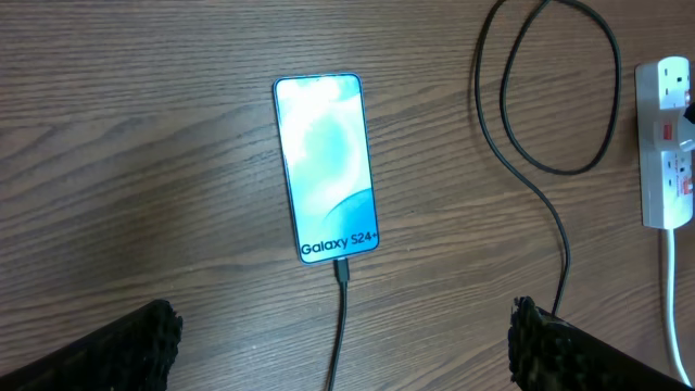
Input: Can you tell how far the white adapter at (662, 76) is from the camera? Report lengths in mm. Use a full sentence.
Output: The depth of the white adapter at (662, 76) is 404 millimeters.
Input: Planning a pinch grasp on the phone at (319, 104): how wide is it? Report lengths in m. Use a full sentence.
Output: In reality, the phone at (319, 104) is 0.075 meters wide.
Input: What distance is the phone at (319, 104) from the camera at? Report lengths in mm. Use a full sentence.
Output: From the lens, the phone at (319, 104) is about 297 millimeters away.
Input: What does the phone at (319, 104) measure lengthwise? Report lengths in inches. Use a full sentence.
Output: The maximum extent of the phone at (319, 104) is roughly 6.2 inches.
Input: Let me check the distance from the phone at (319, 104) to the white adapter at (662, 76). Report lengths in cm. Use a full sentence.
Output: The phone at (319, 104) and the white adapter at (662, 76) sit about 40.7 centimeters from each other.
